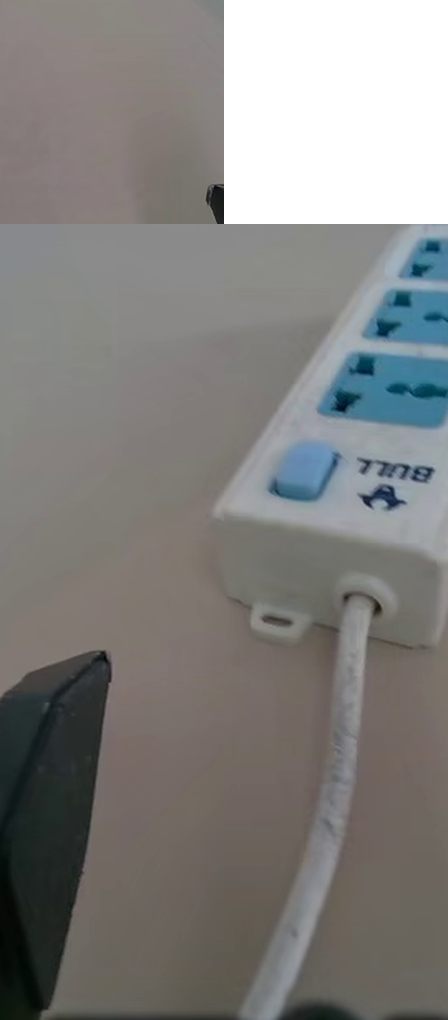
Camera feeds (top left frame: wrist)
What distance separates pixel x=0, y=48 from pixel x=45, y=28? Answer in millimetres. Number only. 42
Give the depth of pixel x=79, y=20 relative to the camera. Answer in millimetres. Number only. 325
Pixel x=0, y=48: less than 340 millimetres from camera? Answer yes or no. Yes.
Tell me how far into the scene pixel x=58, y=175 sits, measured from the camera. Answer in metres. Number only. 0.24
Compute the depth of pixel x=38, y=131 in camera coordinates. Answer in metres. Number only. 0.25
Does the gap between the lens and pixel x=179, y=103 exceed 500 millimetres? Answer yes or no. No.
